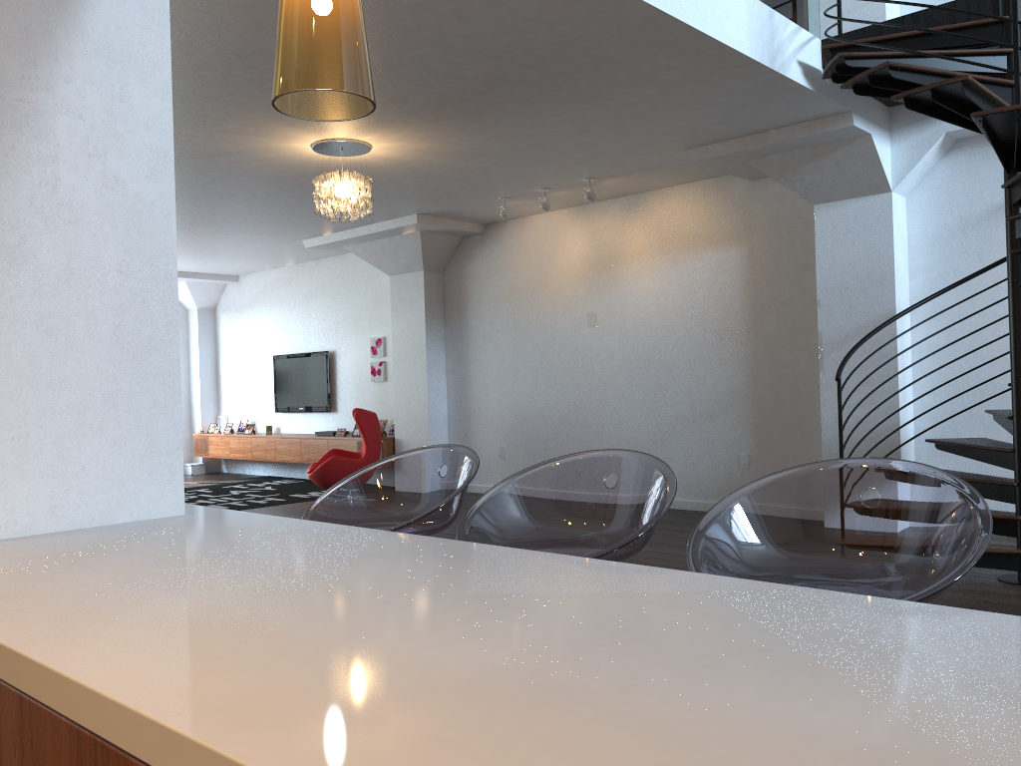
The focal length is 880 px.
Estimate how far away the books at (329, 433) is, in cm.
1158.9
